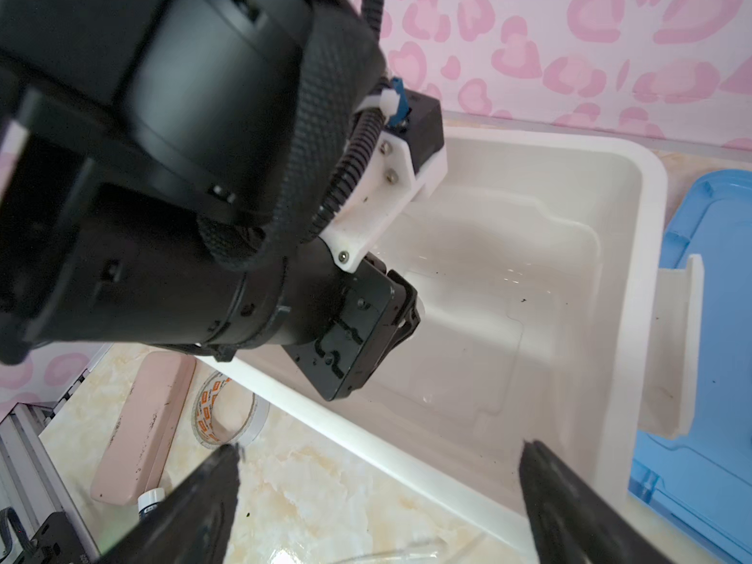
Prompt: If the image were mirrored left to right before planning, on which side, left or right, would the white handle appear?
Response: left

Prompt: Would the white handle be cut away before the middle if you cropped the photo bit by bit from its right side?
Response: yes

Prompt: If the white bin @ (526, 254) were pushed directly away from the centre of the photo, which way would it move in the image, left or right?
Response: right

